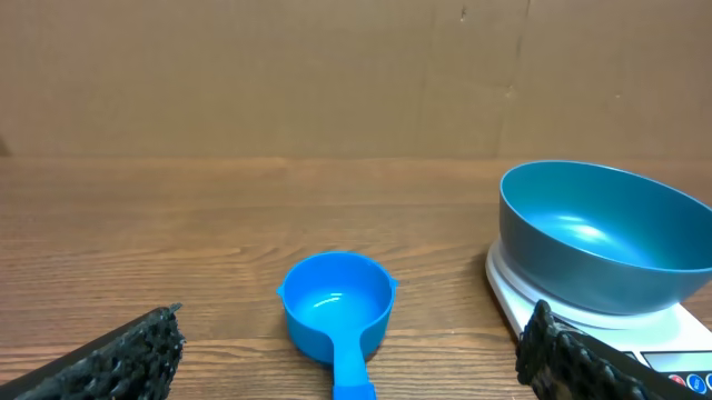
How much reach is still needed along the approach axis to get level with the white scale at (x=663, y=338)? About 13.2 centimeters.
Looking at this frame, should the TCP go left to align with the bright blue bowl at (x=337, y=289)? Yes
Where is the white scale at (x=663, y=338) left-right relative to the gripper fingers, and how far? Close to 23.8 centimeters right.
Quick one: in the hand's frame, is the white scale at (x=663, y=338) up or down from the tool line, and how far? You'd move 14.6 centimeters down.
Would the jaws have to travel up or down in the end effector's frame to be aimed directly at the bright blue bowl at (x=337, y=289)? You'd move down.
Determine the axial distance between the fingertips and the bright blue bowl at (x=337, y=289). Still 18.4 centimeters.
